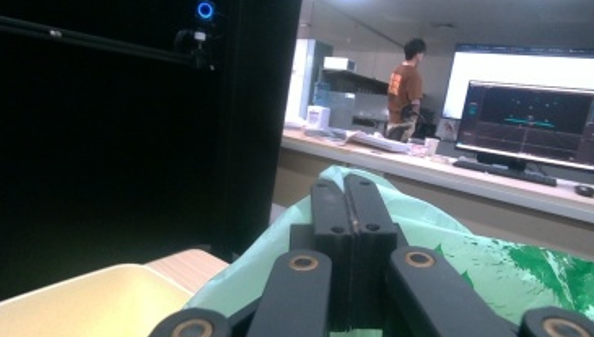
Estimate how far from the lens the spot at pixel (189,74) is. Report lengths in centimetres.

150.6 centimetres

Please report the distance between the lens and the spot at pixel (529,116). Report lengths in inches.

65.0 inches

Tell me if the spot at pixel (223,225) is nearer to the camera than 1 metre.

no

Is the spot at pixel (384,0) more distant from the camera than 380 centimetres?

yes

